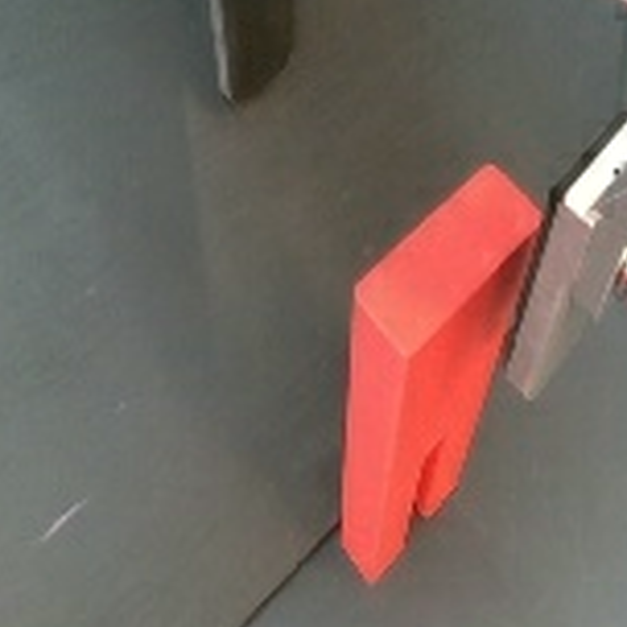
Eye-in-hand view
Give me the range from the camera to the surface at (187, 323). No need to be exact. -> Roughly 17 cm from the viewpoint.
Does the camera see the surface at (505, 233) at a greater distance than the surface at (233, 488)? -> Nope
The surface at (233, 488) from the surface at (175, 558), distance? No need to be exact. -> About 2 cm.
